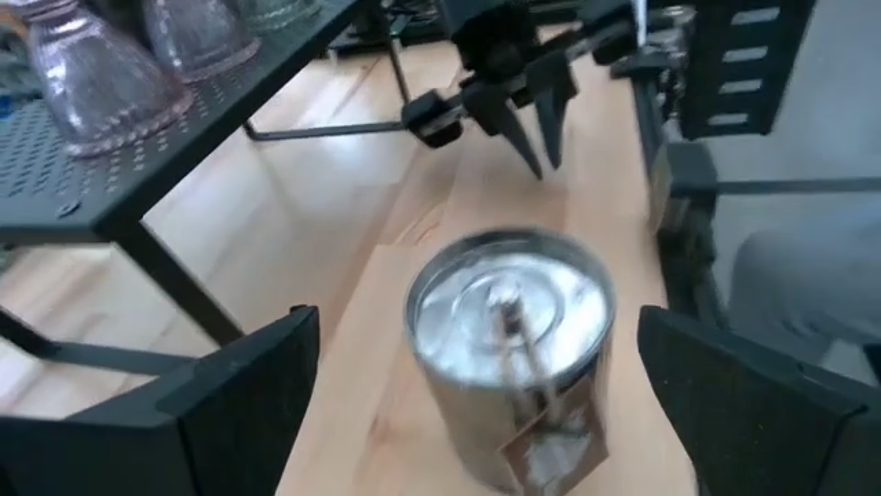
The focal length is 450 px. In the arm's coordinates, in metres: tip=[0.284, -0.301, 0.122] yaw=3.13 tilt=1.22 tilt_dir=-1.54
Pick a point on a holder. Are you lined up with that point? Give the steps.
Holder: at (511, 331)
Where the gripper would land if it went straight down: below the image
Offset right in the image ≈ 0.008 m
Offset up in the image ≈ 0.026 m
Image right, in the arm's axes = (cos(yaw), sin(yaw)) = (cos(3.13), sin(3.13)) = (-1.000, 0.012)
Image up, in the arm's axes = (-sin(yaw), cos(yaw)) = (-0.012, -1.000)
Move = offset right * image right + offset up * image up = 0.008 * (-1.000, 0.012) + 0.026 * (-0.012, -1.000) = (-0.008, -0.026) m
New position = tip + move = (0.284, -0.301) + (-0.008, -0.026) = (0.276, -0.327) m
Length of the move = sqrt((-0.008)^2 + (-0.026)^2) = 0.027 m
Lined up (within 0.02 m)? 0.027 >= 0.02, so no
